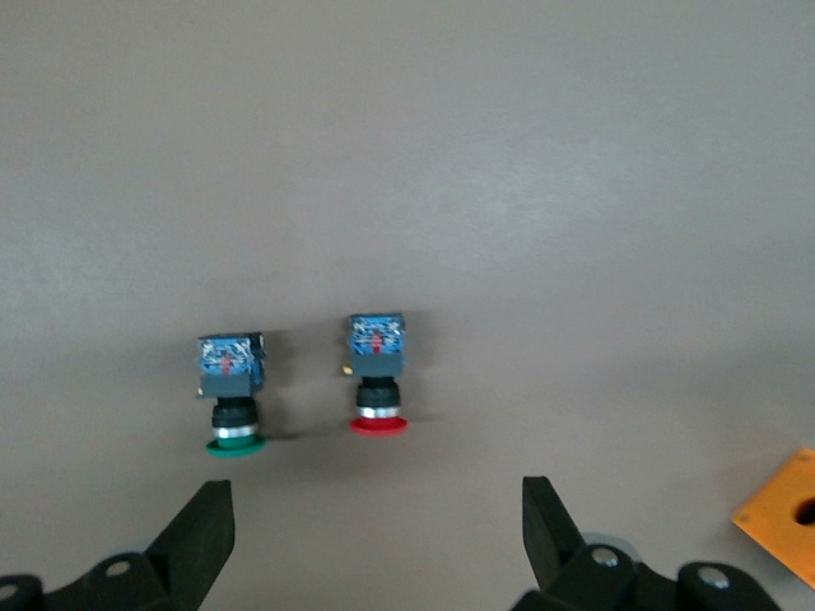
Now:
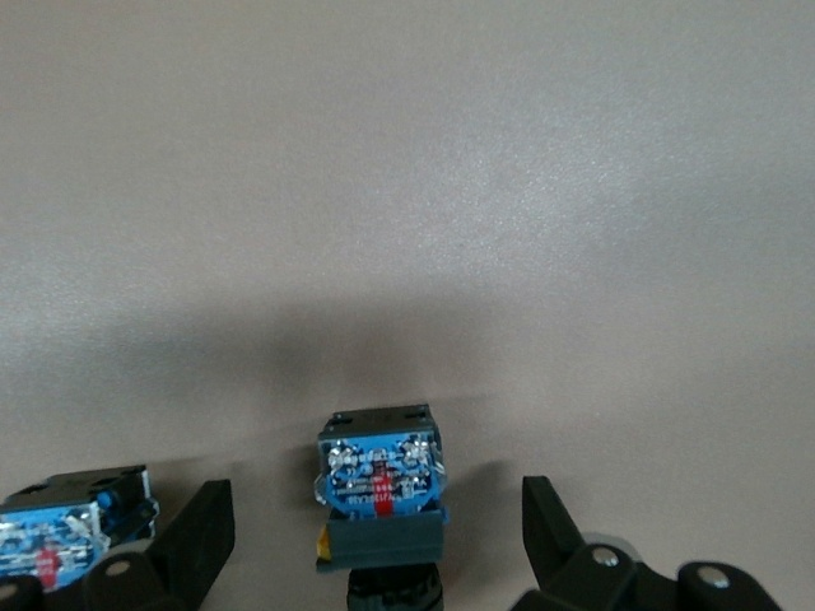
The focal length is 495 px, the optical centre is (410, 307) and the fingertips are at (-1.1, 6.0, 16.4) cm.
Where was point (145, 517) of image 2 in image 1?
[262, 354]
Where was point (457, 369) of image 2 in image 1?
[417, 295]
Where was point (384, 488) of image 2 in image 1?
[377, 340]
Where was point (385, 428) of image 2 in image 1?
[379, 315]
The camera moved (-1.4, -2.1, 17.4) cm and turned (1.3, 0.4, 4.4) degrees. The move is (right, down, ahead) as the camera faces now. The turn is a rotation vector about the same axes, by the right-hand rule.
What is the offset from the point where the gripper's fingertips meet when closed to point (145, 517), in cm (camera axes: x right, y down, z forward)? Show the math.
Same point in image 1: (262, 354)
Lens distortion: small
Without the rotation = (262, 354) rotated by (-1.3, -0.4, -4.4) degrees = (262, 377)
Disparity in y = 377 - 517 = -140 px
Pixels from centre = 377 - 307 = 70 px
Depth = (focal length * move down - pixels from centre * move ahead) / disparity = (495 * (-2.1) - 70 * 17.4) / (-140) = (-1039.5 - 1218) / (-140) = -2257.5 / (-140) = 16.1 cm
Right of the camera = (x - centre x) * depth / focal length = (145 - 410) * 16.1 / 495 = -8.6 cm
Down from the camera = (y - centre y) * depth / focal length = (517 - 307) * 16.1 / 495 = 6.8 cm
From the fingertips = (right, down, depth) - fingertips = (-8.6, 6.8, 16.1) - (-1.1, 6.0, 16.4) = (-7.5, 0.8, -0.3) cm
Is that point where the fingertips would close? no
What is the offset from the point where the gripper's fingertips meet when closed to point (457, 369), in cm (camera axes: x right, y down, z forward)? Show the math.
Same point in image 1: (417, 295)
Lens distortion: small
Without the rotation = (417, 295) rotated by (-1.3, -0.4, -4.4) degrees = (413, 306)
Disparity in y = 306 - 369 = -63 px
Pixels from centre = 306 - 307 = -1 px
Depth = (focal length * move down - pixels from centre * move ahead) / disparity = (495 * (-2.1) - (-1) * 17.4) / (-63) = (-1039.5 - (-17.4)) / (-63) = -1022.1 / (-63) = 16.2 cm
Right of the camera = (x - centre x) * depth / focal length = (457 - 410) * 16.2 / 495 = 1.5 cm
Down from the camera = (y - centre y) * depth / focal length = (369 - 307) * 16.2 / 495 = 2.0 cm
From the fingertips = (right, down, depth) - fingertips = (1.5, 2.0, 16.2) - (-1.1, 6.0, 16.4) = (2.6, -4.0, -0.2) cm
Is that point where the fingertips would close? no
